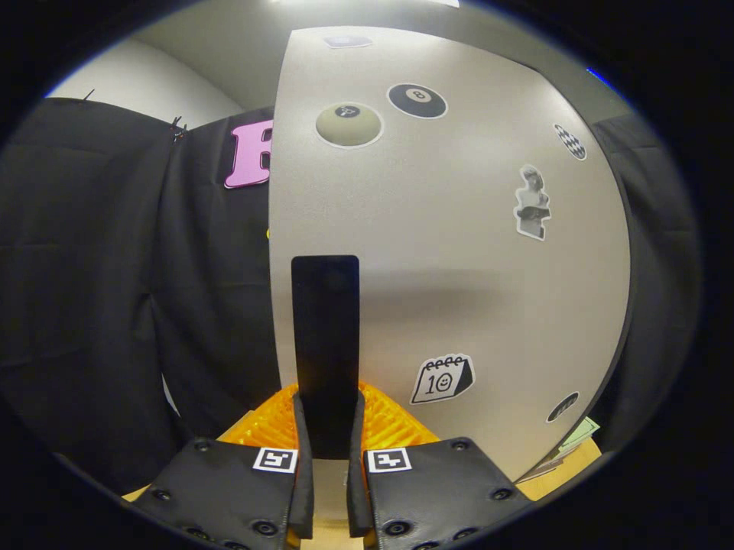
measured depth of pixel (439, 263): 0.139m.
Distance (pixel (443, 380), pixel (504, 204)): 0.137m.
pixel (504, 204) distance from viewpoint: 0.137m.
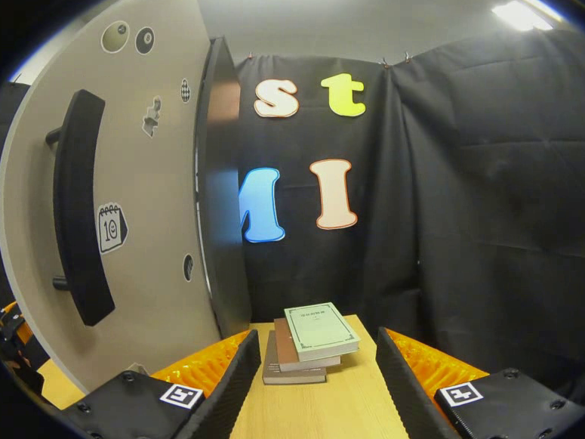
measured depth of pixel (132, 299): 0.182m.
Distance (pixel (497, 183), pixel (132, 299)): 0.886m.
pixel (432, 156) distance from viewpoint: 0.765m.
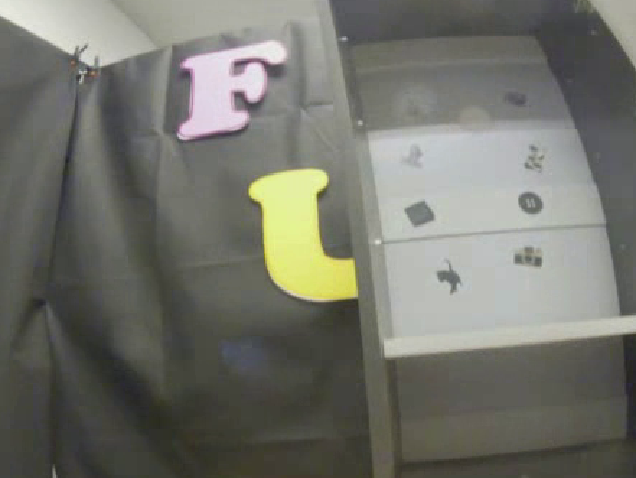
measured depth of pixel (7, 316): 0.854m.
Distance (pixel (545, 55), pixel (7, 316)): 1.280m.
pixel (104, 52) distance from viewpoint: 2.026m.
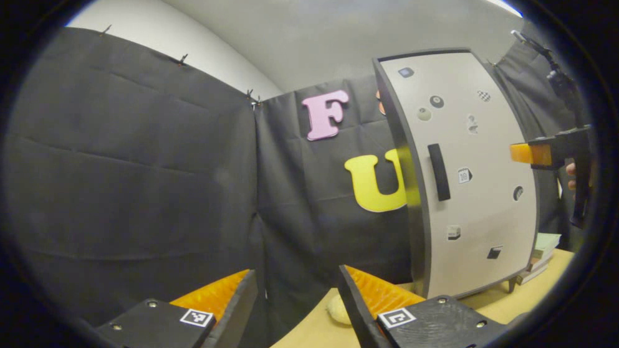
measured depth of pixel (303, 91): 1.284m.
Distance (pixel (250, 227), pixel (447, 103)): 1.111m.
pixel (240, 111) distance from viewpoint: 1.237m.
